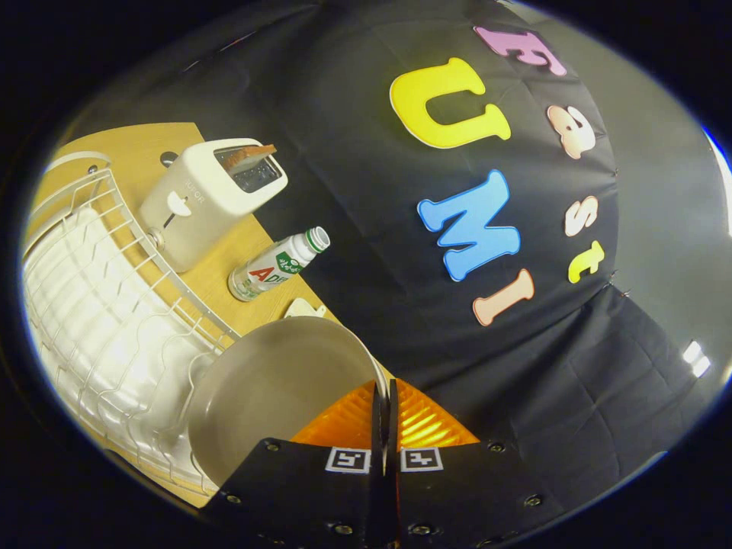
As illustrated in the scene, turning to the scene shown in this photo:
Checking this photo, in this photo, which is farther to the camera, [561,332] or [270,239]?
[561,332]

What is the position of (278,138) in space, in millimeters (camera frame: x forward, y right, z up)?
(505, -225, 386)

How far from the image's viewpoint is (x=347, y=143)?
535 millimetres

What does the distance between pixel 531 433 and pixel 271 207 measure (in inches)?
52.43

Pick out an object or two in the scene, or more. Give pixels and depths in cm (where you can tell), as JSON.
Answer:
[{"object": "small plastic bottle", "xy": [277, 263], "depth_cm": 32.9}, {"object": "white toaster", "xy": [208, 199], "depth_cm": 21.5}, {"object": "white wire dish rack", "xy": [116, 305]}, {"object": "wooden table", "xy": [140, 152]}, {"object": "round grey plate", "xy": [277, 389]}]

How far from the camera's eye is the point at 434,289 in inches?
30.90

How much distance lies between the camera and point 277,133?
0.50 m

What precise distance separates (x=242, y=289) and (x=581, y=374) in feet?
4.18

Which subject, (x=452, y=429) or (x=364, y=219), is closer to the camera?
(x=452, y=429)

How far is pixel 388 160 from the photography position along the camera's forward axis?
1.856 ft

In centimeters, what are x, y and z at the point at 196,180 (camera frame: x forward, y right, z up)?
(20.1, -18.3, 11.5)

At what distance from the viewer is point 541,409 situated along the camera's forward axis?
70.2cm

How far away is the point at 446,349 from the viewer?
94.3 cm

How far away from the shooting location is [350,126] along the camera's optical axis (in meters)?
0.51

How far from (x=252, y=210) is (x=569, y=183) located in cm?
93.7

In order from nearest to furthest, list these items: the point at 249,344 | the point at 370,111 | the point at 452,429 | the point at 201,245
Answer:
the point at 452,429 < the point at 249,344 < the point at 201,245 < the point at 370,111

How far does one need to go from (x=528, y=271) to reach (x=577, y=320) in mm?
507

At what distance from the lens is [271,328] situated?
8.02 inches
